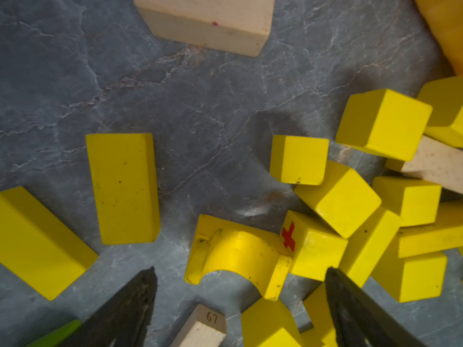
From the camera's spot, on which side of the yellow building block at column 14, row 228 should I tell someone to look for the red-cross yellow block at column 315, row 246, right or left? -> Right.
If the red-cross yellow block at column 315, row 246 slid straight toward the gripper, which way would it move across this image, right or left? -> Left.
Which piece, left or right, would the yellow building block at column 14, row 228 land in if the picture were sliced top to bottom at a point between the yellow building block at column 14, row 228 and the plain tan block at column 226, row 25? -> Left.
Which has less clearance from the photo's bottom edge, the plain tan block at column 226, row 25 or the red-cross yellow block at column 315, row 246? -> The red-cross yellow block.
